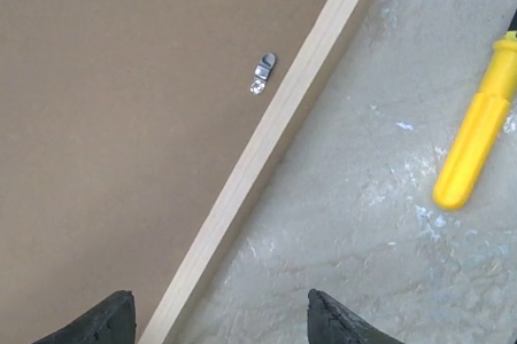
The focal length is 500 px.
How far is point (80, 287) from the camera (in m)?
0.344
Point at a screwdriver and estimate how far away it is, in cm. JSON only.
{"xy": [515, 49], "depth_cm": 22.2}
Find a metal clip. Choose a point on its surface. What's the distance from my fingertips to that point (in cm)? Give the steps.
Where the fingertips would meet: at (218, 306), depth ≈ 14.8 cm
Metal clip: at (268, 61), depth ≈ 27.9 cm
Ahead = object depth - fingertip depth = 27.9 - 14.8 = 13.1 cm
Right of the fingertips ≈ 2.6 cm
Down from the fingertips ≈ -11.4 cm
Straight-line distance = sqrt(ahead^2 + right^2 + down^2) = sqrt(13.1^2 + 2.6^2 + (-11.4)^2) = 17.6 cm
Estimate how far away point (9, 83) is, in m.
0.364
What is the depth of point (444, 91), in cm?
25.1
